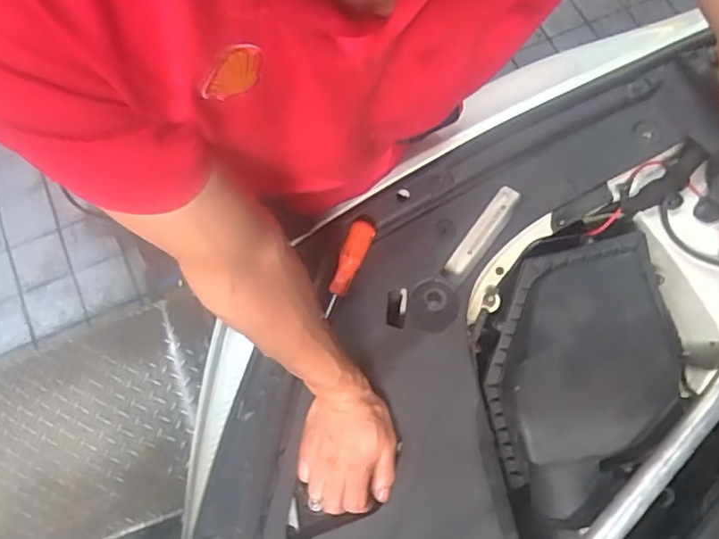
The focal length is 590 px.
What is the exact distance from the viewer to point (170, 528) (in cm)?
146.5

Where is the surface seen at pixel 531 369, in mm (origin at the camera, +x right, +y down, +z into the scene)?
(195, 114, 670)

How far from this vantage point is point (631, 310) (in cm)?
67.1

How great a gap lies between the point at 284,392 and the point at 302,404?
0.027 m

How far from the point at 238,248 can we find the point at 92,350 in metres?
1.227

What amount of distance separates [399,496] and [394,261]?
0.275 m

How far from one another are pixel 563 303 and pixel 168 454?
1.051 metres

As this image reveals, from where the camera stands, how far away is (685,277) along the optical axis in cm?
71.7

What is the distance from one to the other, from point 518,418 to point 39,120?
575 mm

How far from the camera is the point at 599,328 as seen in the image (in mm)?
666

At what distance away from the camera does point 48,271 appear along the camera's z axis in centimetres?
167.9

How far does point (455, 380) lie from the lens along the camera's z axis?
2.283ft

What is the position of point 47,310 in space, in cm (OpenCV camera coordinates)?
(-88.4, 11.5, 164.5)

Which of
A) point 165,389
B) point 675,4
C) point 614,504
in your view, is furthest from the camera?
point 675,4

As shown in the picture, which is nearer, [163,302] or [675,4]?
[163,302]

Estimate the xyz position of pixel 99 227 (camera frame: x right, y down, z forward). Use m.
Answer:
(-0.766, -0.125, 1.714)

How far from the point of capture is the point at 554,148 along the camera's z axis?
2.480ft

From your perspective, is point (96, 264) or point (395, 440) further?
point (96, 264)

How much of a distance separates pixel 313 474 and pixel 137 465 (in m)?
0.880

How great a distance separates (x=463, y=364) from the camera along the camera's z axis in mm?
701

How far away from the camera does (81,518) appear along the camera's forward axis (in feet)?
4.484

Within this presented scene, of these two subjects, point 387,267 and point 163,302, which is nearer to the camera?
point 387,267

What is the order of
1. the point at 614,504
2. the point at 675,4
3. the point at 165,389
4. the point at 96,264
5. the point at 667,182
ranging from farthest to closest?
the point at 675,4 → the point at 96,264 → the point at 165,389 → the point at 667,182 → the point at 614,504
